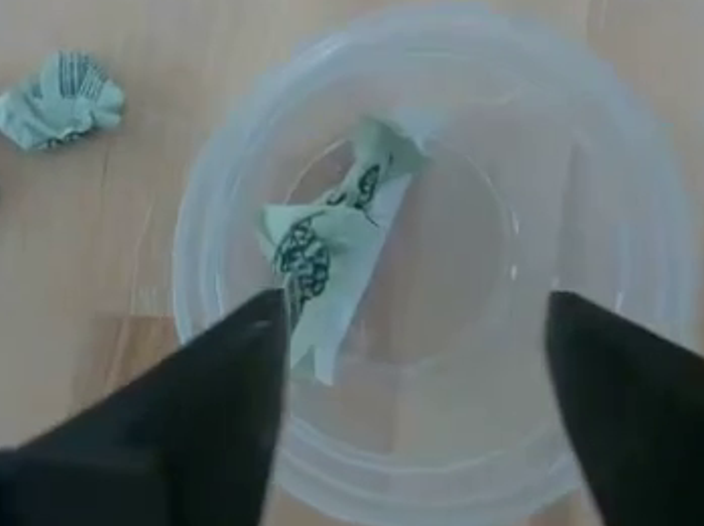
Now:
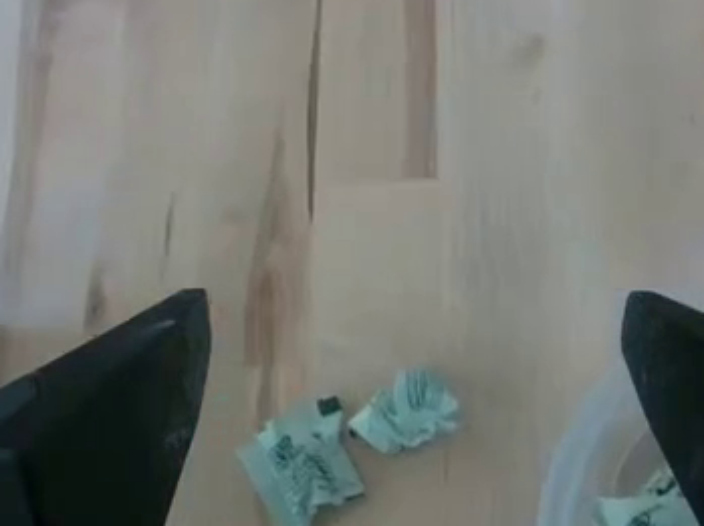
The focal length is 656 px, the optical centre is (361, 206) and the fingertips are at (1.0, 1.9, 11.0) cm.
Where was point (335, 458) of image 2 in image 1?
out of view
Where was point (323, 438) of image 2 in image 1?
out of view
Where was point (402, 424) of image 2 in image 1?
[48, 111]
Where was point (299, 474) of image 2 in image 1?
out of view
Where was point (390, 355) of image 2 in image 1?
[44, 42]
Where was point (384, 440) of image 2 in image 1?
[25, 131]
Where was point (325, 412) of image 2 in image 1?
out of view
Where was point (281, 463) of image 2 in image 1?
out of view
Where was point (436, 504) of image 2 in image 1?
[85, 209]
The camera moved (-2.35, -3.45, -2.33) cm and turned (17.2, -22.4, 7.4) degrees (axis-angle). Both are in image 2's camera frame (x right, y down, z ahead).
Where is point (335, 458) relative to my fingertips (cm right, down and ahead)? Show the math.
Match in image 1: out of view, so can't triangulate
Depth by eye: about 22.2 cm
Right of the camera = (x - centre x) * depth / focal length = (335 - 361) * 22.2 / 656 = -0.9 cm
Down from the camera = (y - centre y) * depth / focal length = (458 - 206) * 22.2 / 656 = 8.5 cm
Offset = (right, down, depth) - fingertips = (-0.9, 8.5, 22.2) - (1.0, 1.9, 11.0) = (-1.9, 6.6, 11.2) cm
Between the fingers? no
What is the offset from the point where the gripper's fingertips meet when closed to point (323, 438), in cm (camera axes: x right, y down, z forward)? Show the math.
Match in image 1: out of view, so can't triangulate
Depth by eye: about 22.4 cm
Right of the camera = (x - centre x) * depth / focal length = (323 - 361) * 22.4 / 656 = -1.3 cm
Down from the camera = (y - centre y) * depth / focal length = (438 - 206) * 22.4 / 656 = 7.9 cm
Offset = (right, down, depth) - fingertips = (-1.3, 7.9, 22.4) - (1.0, 1.9, 11.0) = (-2.3, 6.0, 11.4) cm
Between the fingers? no
